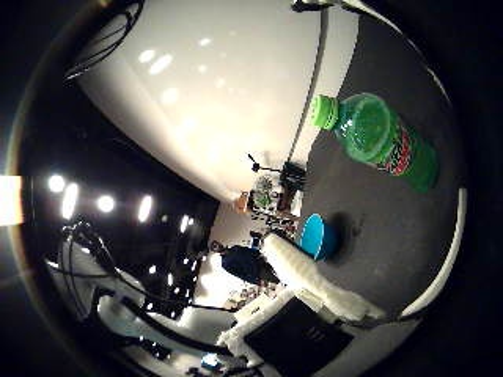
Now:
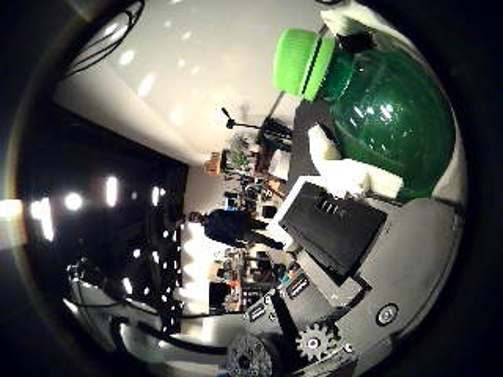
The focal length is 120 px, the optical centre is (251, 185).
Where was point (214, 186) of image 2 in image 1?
[240, 223]
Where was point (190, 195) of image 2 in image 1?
[217, 230]
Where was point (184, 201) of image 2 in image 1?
[210, 235]
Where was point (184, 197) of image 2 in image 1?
[211, 230]
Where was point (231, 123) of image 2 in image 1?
[257, 166]
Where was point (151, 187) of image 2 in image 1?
[181, 215]
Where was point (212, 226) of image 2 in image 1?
[231, 260]
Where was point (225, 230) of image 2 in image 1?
[241, 264]
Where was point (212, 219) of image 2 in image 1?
[231, 252]
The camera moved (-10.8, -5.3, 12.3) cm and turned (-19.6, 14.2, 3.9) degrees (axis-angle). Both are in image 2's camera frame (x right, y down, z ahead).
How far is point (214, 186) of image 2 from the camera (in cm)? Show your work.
In image 1: (240, 223)
Lens distortion: small
Corrected for the turn = (240, 223) rotated by (19.6, -14.2, -3.9) degrees = (211, 183)
Disparity in x = 211 - 214 = -3 px, too small to triangulate
Depth: about 641.5 cm
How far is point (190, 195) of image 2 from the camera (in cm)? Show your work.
In image 1: (217, 230)
Lens distortion: small
Corrected for the turn = (217, 230) rotated by (19.6, -14.2, -3.9) degrees = (187, 192)
Disparity in x = 187 - 190 = -3 px, too small to triangulate
Depth: about 629.9 cm
